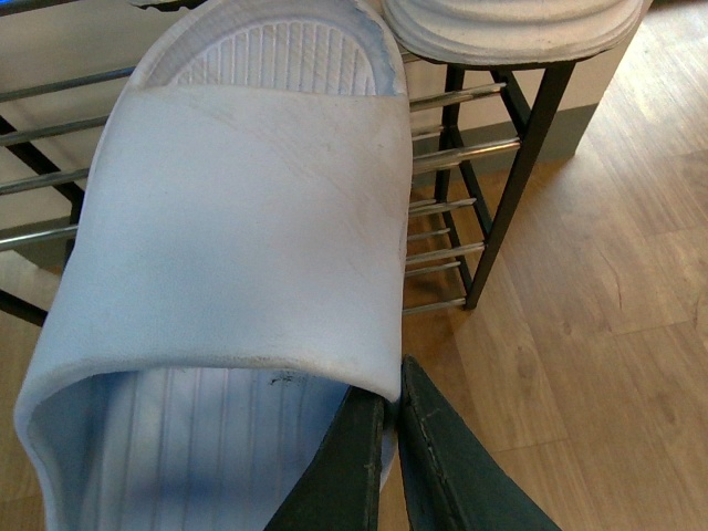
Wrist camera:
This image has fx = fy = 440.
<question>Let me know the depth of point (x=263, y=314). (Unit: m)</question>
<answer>Roughly 0.077m.</answer>
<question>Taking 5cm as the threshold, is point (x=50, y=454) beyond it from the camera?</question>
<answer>Yes.</answer>
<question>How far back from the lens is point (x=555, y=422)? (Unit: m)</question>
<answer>Estimated at 0.569m.</answer>
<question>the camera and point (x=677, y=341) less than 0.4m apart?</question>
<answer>No.</answer>
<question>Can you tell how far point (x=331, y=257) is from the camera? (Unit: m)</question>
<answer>Depth: 0.087m.</answer>
